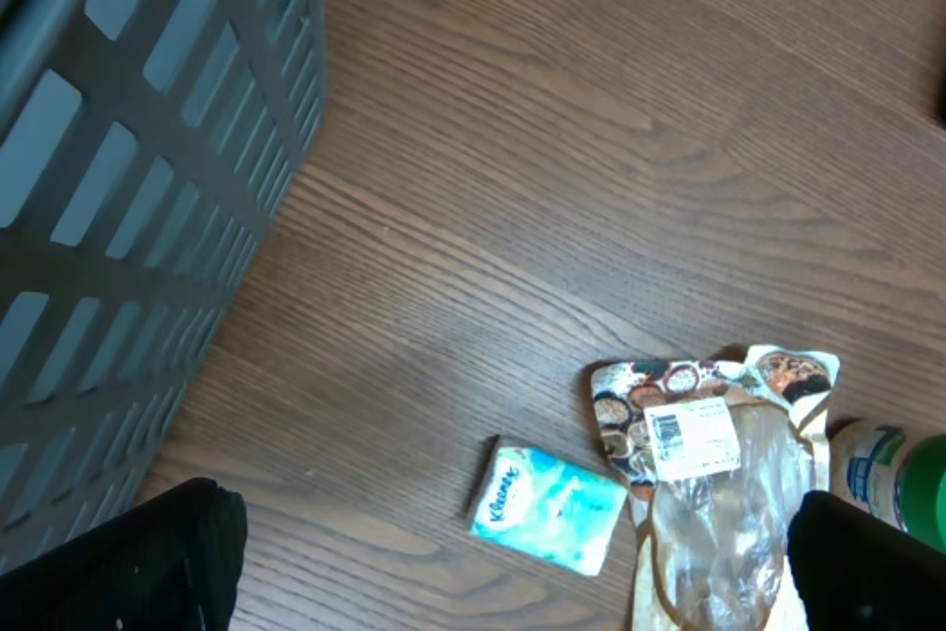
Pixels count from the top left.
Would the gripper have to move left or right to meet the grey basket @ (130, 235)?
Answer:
left
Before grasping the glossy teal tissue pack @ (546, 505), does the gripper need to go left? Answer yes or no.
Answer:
no
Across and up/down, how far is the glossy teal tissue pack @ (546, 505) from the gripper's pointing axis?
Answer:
right by 2.0 cm and down by 15.8 cm
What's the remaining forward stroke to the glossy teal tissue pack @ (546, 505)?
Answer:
~16.1 cm
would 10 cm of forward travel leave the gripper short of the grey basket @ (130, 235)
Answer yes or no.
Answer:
no
